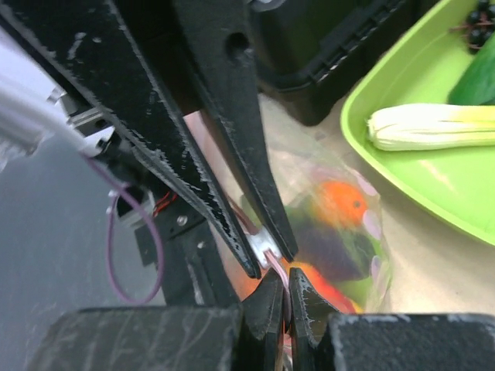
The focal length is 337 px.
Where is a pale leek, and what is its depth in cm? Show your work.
Pixel: (485, 124)
Edge pixels: (490, 106), (492, 146)
Apparent span = √((492 − 490)² + (146 − 106)²) = 40 px
True span ≈ 4.8 cm
Depth = focal length × true span ÷ apparent span = 337 × 4.8 ÷ 40 = 40.4 cm
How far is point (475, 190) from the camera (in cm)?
41.0
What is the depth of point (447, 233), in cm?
40.1
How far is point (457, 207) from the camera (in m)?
0.407
